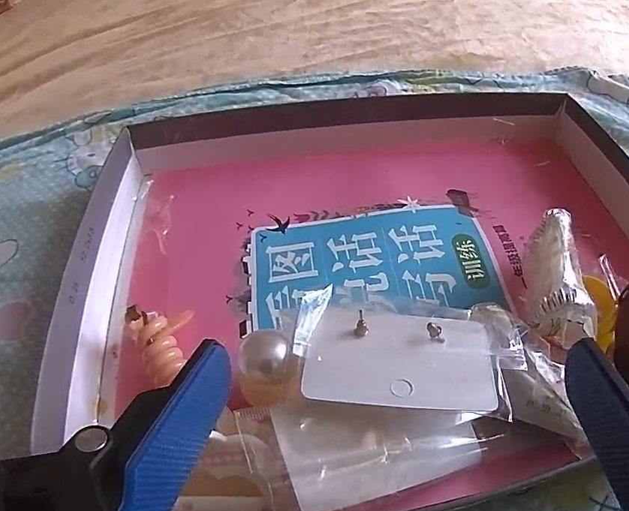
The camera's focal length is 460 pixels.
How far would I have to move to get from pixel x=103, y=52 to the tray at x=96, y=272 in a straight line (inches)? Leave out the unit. 13.6
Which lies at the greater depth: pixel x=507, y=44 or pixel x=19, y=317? pixel x=507, y=44
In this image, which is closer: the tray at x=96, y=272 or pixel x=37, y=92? tray at x=96, y=272
